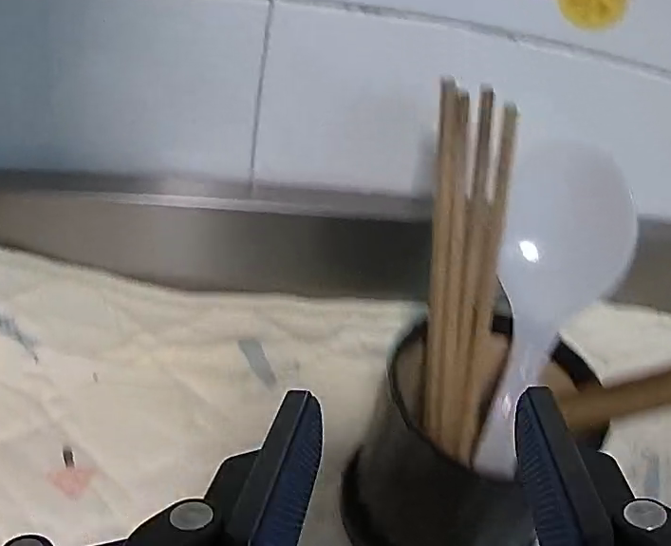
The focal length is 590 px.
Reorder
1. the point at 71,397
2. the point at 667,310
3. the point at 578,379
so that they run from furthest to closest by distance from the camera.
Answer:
1. the point at 667,310
2. the point at 71,397
3. the point at 578,379

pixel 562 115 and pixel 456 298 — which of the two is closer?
pixel 456 298

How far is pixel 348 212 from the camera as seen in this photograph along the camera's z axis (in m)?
0.333

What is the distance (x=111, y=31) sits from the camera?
10.89 inches

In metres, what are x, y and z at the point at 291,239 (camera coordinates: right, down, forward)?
(-0.025, -0.019, 0.338)

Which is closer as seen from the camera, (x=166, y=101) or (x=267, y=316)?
(x=166, y=101)

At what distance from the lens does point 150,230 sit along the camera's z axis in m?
0.324

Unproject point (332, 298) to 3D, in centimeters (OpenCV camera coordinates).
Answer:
(-0.2, 1.6, 36.7)

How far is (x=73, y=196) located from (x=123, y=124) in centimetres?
4.9

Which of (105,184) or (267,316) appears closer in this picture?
(105,184)

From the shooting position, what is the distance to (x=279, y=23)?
28.5 cm

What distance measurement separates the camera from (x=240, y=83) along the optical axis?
305 mm

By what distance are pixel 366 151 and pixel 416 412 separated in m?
0.154

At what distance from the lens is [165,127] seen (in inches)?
12.42

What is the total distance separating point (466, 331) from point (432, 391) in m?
0.033

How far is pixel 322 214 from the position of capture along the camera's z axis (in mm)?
330

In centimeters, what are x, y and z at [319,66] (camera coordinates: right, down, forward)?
(-1.1, -11.0, 30.3)

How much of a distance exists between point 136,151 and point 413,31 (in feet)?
0.558

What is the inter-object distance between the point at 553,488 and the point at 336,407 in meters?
0.277

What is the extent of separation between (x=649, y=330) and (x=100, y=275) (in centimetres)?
38.8

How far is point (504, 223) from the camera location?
28.3 cm

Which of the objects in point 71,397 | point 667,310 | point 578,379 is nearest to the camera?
point 578,379

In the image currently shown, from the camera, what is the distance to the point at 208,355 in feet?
1.192
